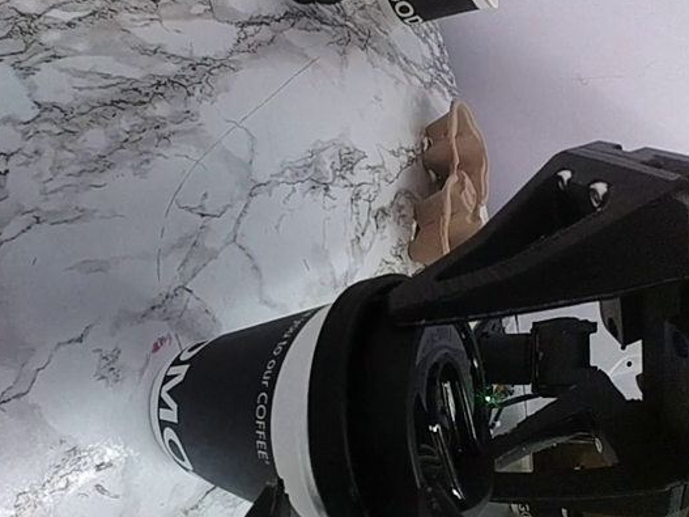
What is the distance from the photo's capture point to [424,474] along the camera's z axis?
4.25 inches

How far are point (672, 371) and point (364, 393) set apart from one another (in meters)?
0.09

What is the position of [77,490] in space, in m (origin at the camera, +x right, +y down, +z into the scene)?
(-0.107, 0.091, 0.138)

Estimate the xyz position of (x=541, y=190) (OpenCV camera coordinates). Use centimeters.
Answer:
(5.8, -2.0, 12.1)

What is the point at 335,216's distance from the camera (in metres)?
0.30

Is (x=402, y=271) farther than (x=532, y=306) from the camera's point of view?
Yes

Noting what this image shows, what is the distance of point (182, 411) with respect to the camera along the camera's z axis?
0.14 meters

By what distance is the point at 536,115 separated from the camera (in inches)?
23.56

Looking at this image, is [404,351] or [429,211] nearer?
[404,351]

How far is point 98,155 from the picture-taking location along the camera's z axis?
6.59 inches

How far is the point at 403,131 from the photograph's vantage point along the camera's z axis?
1.341 feet

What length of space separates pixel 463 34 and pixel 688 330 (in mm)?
652

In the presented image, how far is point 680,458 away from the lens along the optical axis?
0.10 meters

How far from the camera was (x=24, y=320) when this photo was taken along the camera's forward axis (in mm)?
134

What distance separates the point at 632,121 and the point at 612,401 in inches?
21.87

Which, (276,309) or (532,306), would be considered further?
(276,309)

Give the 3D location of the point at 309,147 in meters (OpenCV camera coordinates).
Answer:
(-0.024, -0.074, 0.288)

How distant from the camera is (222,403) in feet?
0.41

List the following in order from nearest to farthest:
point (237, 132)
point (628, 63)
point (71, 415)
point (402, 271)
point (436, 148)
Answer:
1. point (71, 415)
2. point (237, 132)
3. point (402, 271)
4. point (436, 148)
5. point (628, 63)

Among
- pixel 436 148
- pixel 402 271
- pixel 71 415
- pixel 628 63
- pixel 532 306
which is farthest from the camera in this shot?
pixel 628 63

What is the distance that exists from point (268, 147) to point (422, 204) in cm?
18.1

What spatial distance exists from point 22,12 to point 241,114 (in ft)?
0.44

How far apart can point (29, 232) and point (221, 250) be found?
9.9 cm
